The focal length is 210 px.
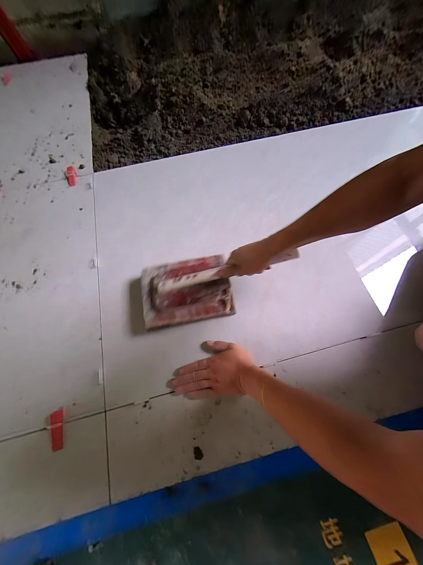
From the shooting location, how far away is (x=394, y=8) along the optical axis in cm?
106.5

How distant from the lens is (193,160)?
0.753 metres

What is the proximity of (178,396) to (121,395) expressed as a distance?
0.128 metres

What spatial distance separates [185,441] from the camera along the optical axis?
0.426 meters

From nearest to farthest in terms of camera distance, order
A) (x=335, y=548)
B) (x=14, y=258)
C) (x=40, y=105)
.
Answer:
1. (x=335, y=548)
2. (x=14, y=258)
3. (x=40, y=105)

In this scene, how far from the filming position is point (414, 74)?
918 mm

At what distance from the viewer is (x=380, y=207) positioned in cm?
32.8

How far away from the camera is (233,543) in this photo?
36.6cm

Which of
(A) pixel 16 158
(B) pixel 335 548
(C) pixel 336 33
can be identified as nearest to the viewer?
(B) pixel 335 548

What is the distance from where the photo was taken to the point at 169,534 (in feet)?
1.230

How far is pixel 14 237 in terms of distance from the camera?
2.038 feet

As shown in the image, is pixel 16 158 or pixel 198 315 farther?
pixel 16 158

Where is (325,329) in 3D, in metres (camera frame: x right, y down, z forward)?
(0.282, 0.115, 0.508)

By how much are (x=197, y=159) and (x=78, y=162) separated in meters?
0.427

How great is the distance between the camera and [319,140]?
2.599 ft

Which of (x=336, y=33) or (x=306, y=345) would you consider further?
(x=336, y=33)

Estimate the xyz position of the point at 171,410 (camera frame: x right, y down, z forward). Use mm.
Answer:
(-88, 279, 447)

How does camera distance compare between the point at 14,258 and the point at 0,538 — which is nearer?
the point at 0,538

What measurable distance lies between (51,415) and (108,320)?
8.74 inches

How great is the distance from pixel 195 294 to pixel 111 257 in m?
0.274

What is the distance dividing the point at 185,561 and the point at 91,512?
190 millimetres

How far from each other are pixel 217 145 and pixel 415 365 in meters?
0.881

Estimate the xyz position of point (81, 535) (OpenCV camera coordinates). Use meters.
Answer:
(-0.238, 0.462, 0.374)
